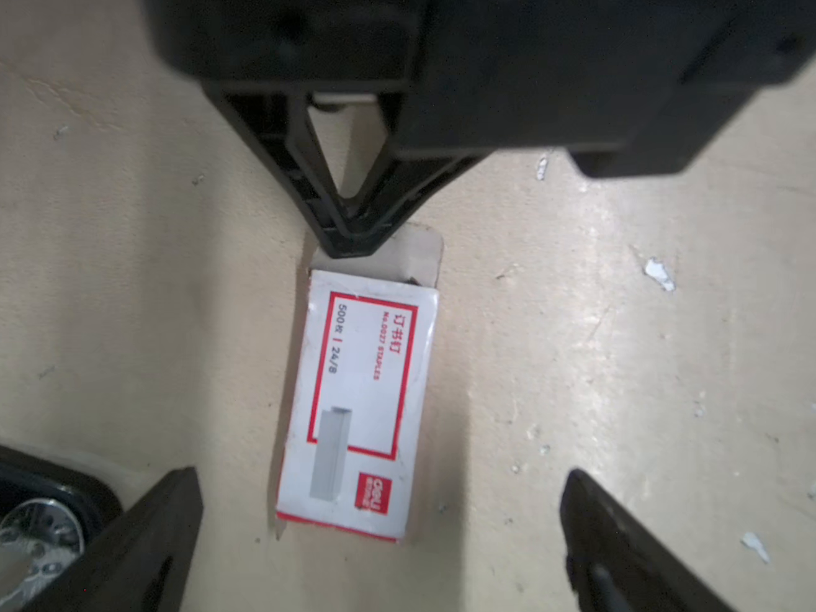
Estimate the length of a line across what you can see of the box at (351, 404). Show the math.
True size: about 3.9 cm
Endpoints: (294, 395), (420, 415)
Size in the image = sqrt((420 - 294)^2 + (415 - 395)^2) = 128 px
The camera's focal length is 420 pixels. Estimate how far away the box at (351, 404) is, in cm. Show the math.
Distance from the camera = focal length * true size / size in the image = 420 * 3.9 / 128 = 12.8 cm
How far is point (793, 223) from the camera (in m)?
0.13
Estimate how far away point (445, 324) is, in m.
0.14
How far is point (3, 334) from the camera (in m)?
0.14
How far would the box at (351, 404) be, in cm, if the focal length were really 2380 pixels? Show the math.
Distance from the camera = focal length * true size / size in the image = 2380 * 3.9 / 128 = 72.5 cm
